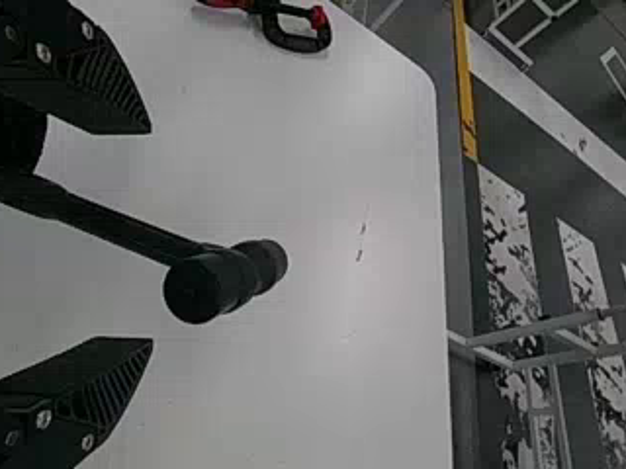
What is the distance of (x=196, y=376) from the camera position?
0.335 m

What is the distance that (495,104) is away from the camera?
280.5cm

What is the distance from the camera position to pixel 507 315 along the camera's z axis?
192.0cm

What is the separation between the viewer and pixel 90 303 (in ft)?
1.023

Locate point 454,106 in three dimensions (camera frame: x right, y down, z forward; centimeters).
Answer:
(81.1, -73.7, 245.7)

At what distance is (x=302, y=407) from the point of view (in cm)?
37.5

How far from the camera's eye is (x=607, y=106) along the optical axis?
4304mm

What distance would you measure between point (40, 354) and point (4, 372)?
0.070ft

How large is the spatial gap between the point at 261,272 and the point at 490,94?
304.1cm

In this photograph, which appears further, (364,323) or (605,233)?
(605,233)

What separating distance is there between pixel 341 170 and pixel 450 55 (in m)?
2.577

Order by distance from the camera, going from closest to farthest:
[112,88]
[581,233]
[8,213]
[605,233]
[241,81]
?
[112,88] → [8,213] → [241,81] → [581,233] → [605,233]

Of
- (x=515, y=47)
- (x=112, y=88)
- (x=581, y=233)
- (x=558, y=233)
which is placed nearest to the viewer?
(x=112, y=88)

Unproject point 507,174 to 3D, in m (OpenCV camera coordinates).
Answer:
(1.120, -0.345, 2.479)

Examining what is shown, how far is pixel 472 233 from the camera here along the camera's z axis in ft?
6.657

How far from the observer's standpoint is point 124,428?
291mm

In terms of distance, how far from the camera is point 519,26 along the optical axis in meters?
3.657

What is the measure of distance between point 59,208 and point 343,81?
0.505m

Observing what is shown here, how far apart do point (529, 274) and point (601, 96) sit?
321.9 centimetres

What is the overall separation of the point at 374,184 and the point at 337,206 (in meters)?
0.082

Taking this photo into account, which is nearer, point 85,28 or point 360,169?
point 85,28

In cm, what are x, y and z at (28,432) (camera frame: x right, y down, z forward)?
(-7.4, 5.2, 10.7)

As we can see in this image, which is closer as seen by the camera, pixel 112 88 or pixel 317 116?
pixel 112 88
